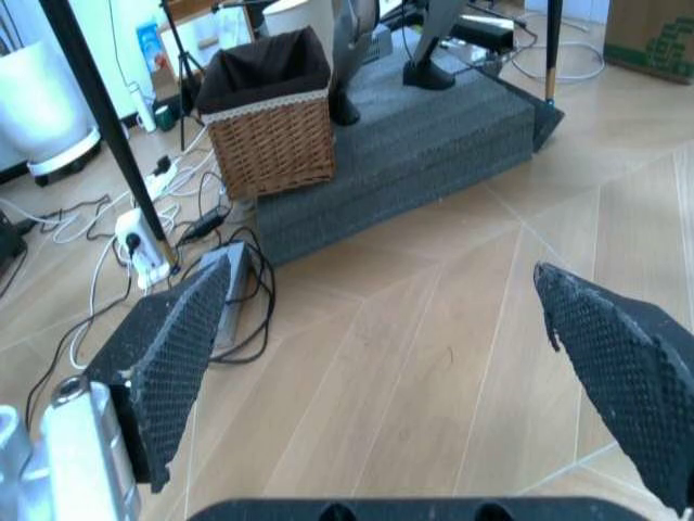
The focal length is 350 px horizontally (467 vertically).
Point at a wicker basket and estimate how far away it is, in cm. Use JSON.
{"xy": [273, 143], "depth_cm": 86.9}
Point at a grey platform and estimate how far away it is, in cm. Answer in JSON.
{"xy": [420, 145], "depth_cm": 93.4}
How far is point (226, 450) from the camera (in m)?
0.649
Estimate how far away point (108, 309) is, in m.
1.035
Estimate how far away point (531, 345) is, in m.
0.623
